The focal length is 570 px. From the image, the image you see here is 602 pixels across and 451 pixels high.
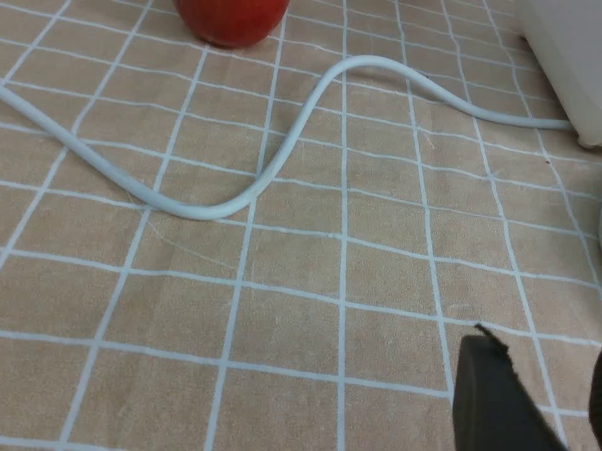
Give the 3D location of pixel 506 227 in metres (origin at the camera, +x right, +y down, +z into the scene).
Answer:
(0.119, 0.001, 0.323)

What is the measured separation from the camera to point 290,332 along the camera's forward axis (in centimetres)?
23.1

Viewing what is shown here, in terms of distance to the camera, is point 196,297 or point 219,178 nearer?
point 196,297

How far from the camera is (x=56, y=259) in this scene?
0.737 ft

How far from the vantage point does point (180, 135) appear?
0.30m

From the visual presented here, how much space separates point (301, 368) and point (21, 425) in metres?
0.10

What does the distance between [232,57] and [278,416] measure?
0.24 metres

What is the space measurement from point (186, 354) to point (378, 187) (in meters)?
0.15

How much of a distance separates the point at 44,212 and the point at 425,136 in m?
0.23

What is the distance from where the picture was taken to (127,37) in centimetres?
34.8

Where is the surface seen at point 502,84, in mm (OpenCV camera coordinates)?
(161, -113, 446)

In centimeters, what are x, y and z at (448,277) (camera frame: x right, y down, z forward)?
(7.4, 2.6, 28.1)

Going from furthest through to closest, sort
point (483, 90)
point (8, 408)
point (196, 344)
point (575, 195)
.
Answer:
point (483, 90), point (575, 195), point (196, 344), point (8, 408)

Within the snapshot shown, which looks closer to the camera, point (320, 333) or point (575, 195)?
point (320, 333)

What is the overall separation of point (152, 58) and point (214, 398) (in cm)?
21.8

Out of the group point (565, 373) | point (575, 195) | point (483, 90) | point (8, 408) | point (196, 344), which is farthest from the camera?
point (483, 90)

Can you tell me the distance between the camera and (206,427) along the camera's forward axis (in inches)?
7.62

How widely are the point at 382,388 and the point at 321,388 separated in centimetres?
2.6

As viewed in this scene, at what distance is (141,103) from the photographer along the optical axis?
30.8cm

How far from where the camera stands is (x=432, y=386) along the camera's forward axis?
0.761 feet

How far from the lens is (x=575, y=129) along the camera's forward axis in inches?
15.83

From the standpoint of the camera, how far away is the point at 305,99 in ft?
1.18

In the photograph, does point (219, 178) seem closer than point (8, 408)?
No
